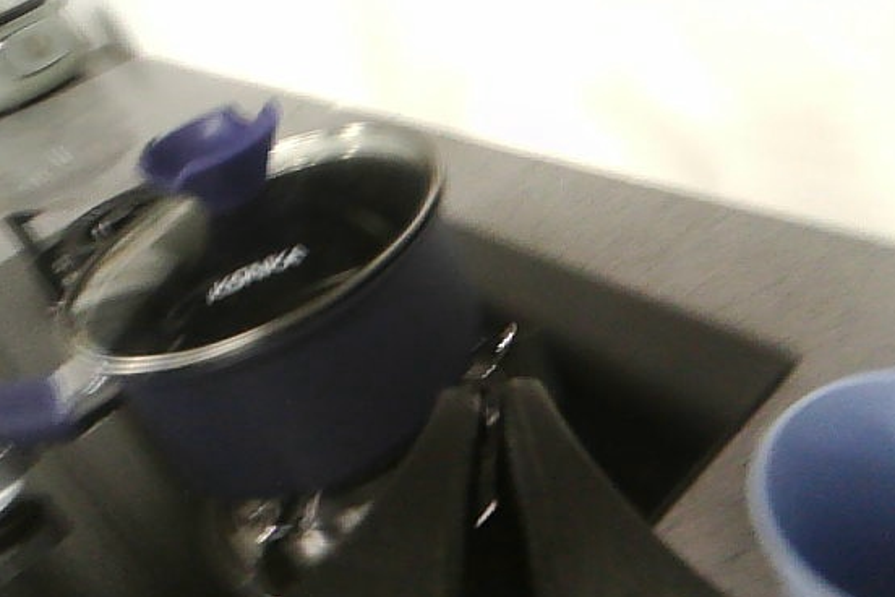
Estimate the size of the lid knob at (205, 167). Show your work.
True size: about 5.0 cm
Opposite edges: (161, 190), (273, 134)
Apparent size = sqrt((273 - 161)^2 + (190 - 134)^2) = 125 px
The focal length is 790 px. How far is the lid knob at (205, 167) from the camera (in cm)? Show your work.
Distance from the camera = focal length * true size / apparent size = 790 * 5.0 / 125 = 31.6 cm
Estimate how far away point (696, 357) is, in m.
0.410
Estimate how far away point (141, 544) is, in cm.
42.9
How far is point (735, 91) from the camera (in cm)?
46.7
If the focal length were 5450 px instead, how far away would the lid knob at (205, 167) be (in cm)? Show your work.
Distance from the camera = focal length * true size / apparent size = 5450 * 5.0 / 125 = 218.0 cm
